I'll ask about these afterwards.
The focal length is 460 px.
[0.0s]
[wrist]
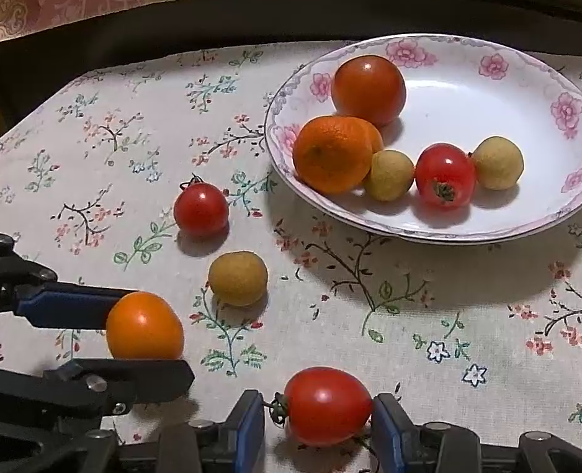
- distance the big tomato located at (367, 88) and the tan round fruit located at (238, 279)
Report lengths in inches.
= 4.8
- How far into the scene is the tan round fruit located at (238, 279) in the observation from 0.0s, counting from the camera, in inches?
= 7.5
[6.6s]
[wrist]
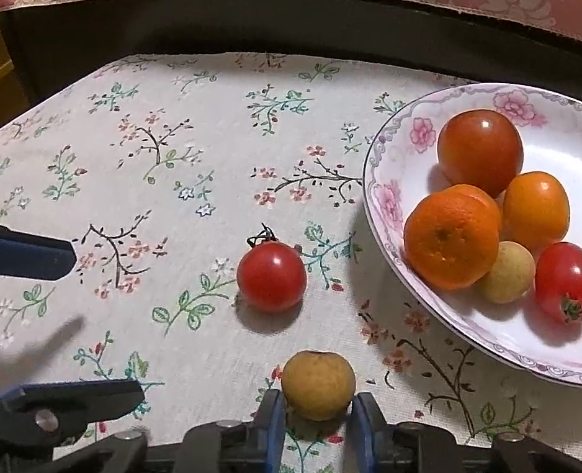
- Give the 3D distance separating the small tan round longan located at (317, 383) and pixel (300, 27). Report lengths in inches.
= 10.4
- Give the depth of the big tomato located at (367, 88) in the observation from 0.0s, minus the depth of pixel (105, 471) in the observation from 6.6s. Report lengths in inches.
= 6.5
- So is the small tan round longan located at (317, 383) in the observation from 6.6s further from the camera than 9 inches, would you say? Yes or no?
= No.
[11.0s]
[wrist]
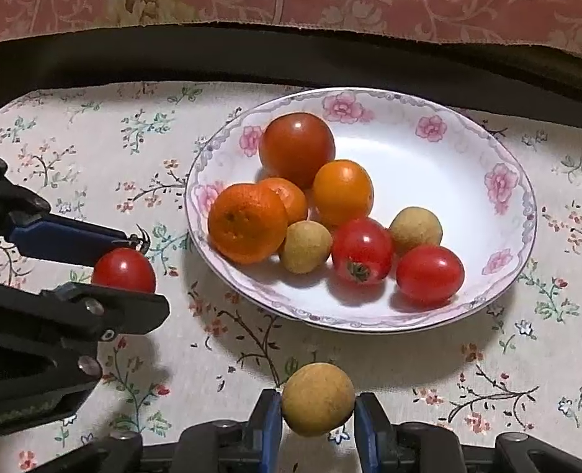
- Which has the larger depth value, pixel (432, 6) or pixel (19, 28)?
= pixel (19, 28)
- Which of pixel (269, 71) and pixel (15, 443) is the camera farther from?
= pixel (269, 71)
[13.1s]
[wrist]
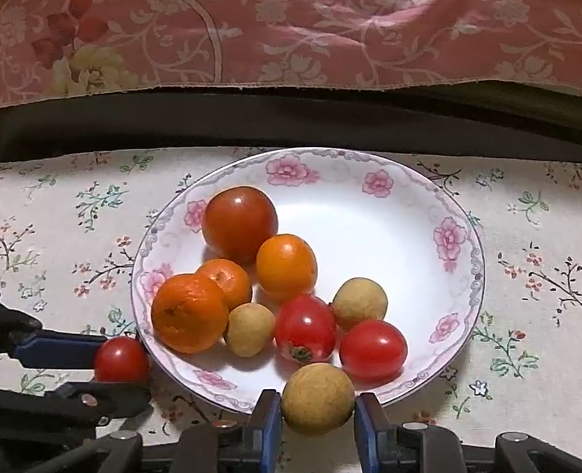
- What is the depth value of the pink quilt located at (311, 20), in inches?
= 11.0
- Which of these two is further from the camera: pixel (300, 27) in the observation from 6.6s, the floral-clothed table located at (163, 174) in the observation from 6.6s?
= pixel (300, 27) in the observation from 6.6s
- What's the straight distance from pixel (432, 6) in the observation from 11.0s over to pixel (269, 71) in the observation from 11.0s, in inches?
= 5.2
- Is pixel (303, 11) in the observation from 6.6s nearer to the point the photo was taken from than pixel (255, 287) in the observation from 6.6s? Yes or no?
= No.
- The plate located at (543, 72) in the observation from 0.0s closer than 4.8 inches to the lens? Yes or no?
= No.
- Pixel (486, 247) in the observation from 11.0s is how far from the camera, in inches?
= 8.5
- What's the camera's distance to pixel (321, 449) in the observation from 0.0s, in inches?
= 6.2
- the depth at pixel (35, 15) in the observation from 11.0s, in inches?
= 13.9
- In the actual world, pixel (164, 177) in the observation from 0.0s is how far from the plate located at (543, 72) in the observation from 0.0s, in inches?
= 9.3
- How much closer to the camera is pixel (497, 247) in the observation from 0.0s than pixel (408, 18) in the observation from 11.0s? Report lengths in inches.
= 3.2
